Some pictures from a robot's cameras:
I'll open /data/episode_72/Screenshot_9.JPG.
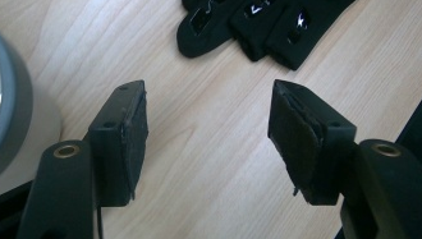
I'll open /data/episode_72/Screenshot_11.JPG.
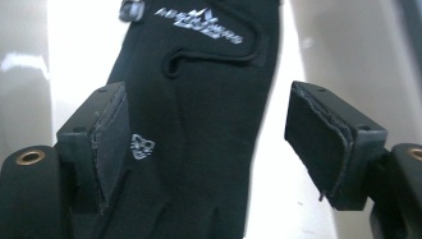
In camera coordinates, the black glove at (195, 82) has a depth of 19 cm.
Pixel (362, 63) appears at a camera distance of 17 cm.
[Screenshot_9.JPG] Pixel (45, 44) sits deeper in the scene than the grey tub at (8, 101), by 9 cm.
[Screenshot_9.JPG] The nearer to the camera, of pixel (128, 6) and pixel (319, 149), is pixel (319, 149).
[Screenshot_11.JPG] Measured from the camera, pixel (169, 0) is 20 cm away.
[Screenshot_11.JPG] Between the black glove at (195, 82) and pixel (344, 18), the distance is 10 cm.
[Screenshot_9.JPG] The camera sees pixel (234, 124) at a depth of 19 cm.
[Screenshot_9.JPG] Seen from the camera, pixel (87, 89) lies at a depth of 17 cm.
